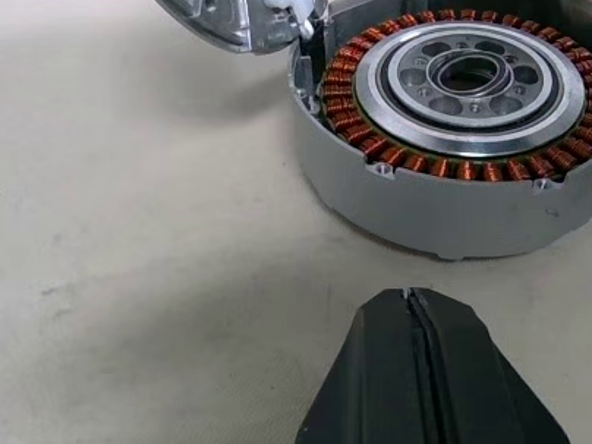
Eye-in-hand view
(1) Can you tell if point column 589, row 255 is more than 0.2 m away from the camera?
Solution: no
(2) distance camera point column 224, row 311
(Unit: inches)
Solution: It's 5.2 in away.
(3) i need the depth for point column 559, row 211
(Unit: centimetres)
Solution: Close to 12.2 cm.
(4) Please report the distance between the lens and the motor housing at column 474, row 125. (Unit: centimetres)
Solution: 13.4 cm from the camera.
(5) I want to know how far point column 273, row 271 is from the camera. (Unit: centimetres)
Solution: Roughly 14.0 cm.
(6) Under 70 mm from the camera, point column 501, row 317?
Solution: no
